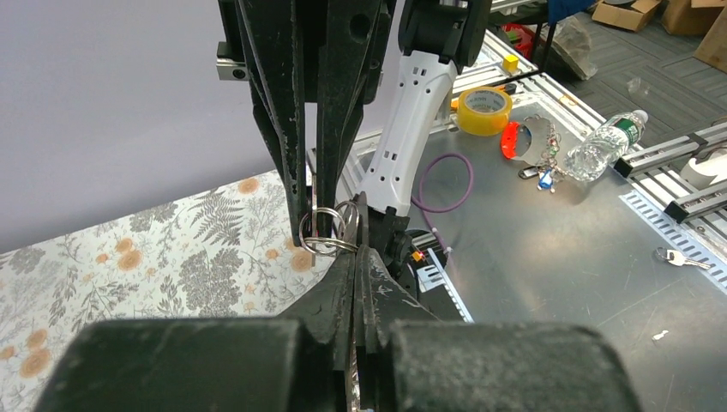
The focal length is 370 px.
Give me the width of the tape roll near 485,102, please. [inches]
3.8 in
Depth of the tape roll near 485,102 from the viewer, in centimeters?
75.9 cm
